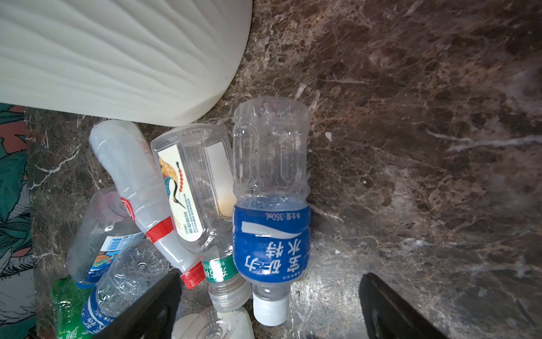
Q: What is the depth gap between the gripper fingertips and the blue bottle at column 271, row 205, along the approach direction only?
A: About 5 cm.
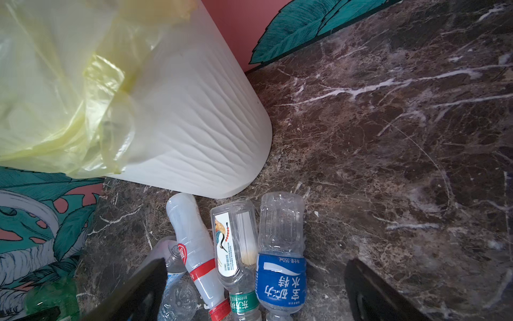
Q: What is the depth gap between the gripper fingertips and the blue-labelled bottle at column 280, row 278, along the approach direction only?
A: About 7 cm.
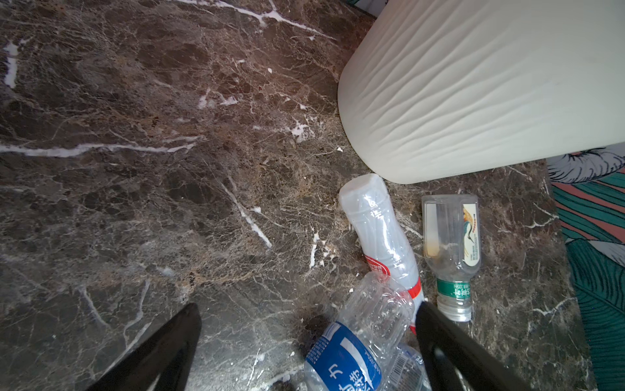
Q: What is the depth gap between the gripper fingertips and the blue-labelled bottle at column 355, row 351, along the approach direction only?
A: About 5 cm.
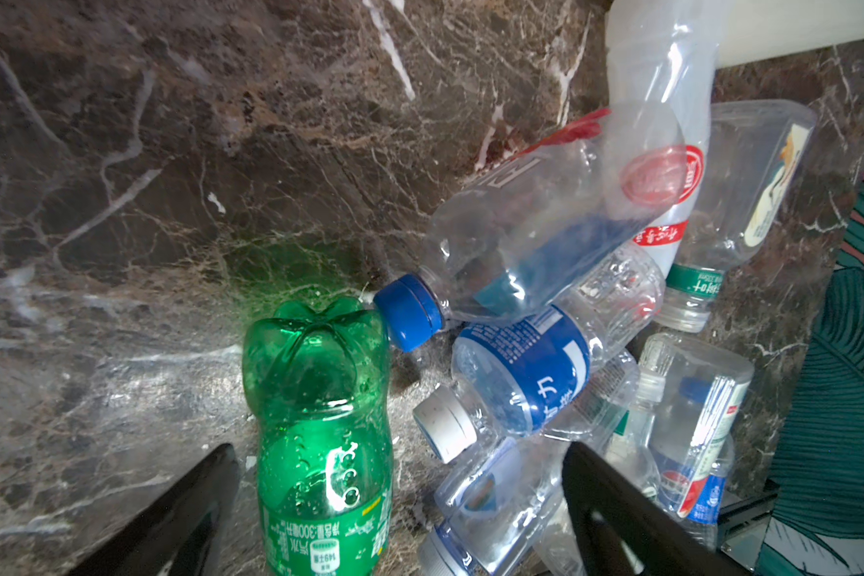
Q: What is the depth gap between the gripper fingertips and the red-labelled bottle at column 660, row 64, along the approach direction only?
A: About 15 cm.
